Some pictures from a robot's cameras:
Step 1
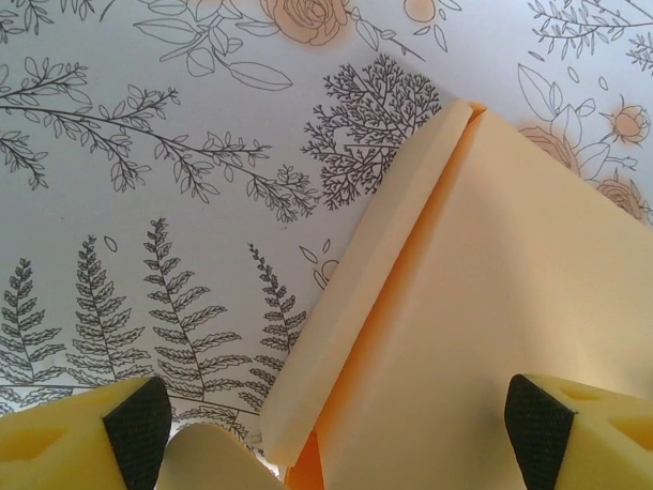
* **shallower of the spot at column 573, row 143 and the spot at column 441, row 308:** the spot at column 441, row 308
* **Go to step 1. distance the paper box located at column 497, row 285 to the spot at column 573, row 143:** 4.0 in
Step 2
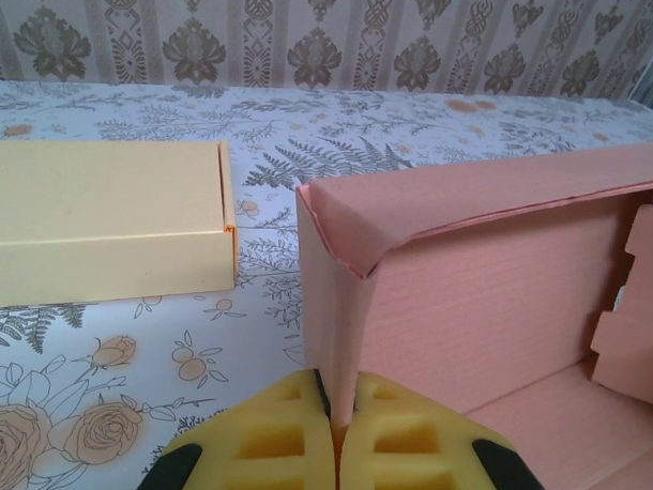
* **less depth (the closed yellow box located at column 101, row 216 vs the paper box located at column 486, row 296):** the paper box
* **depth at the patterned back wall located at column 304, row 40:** 19.5 in
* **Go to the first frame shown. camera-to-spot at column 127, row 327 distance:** 4.8 in
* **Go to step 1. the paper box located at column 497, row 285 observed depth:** 4.1 in
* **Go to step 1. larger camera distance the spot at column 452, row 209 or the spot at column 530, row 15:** the spot at column 530, row 15
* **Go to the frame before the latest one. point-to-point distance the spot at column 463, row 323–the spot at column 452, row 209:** 1.1 in
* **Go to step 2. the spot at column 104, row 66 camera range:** 18.0 in
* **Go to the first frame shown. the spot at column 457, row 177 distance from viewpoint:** 4.0 in
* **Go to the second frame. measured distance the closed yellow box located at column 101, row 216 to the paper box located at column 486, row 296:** 7.3 in
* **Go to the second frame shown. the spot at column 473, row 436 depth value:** 2.5 in
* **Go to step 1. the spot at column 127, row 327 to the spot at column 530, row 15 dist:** 7.4 in
